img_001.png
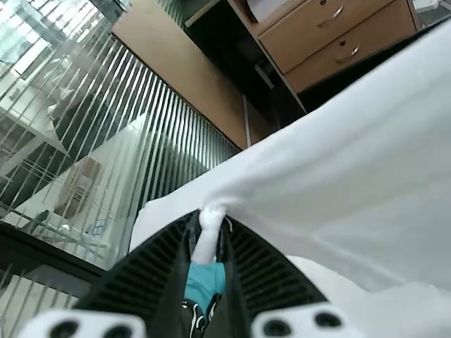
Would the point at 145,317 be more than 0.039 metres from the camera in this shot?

Yes.

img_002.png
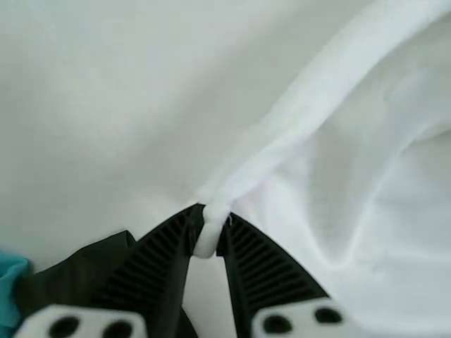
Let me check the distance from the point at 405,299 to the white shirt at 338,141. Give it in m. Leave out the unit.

0.12

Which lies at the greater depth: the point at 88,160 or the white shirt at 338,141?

point at 88,160

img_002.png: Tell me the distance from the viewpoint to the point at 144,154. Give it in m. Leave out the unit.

0.19

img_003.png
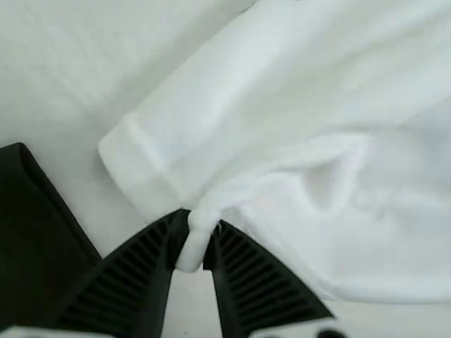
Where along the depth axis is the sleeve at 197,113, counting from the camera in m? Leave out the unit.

0.14

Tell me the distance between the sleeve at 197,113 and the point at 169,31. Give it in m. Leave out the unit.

0.03

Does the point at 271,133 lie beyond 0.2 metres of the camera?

No.

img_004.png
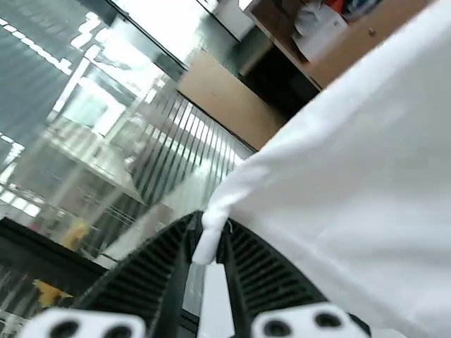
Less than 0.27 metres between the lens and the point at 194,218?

Yes.

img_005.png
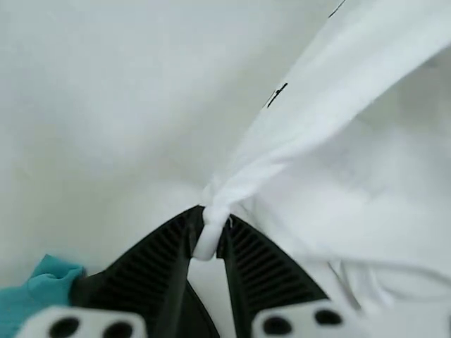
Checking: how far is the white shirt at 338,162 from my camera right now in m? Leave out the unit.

0.22

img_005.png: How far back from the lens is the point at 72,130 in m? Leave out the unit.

0.26

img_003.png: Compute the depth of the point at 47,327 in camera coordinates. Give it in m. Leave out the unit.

0.08

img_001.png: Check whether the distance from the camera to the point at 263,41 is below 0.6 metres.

No.

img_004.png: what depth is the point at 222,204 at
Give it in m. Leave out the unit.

0.13

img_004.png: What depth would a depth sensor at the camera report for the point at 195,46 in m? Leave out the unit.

2.27

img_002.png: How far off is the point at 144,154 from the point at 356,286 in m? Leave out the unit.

0.16

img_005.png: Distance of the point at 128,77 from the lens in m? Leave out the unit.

0.24

